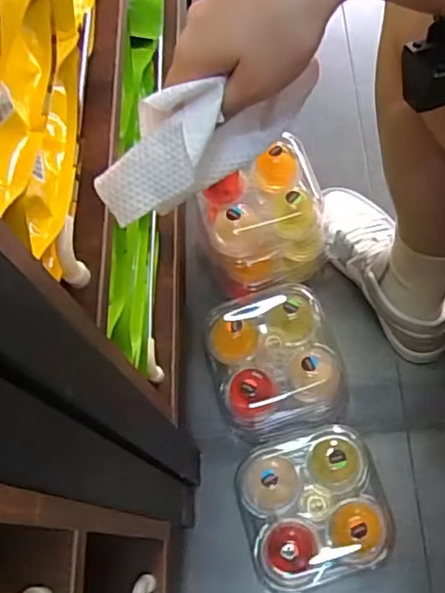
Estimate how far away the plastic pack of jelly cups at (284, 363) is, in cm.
65.6
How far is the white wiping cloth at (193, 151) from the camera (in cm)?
32.9
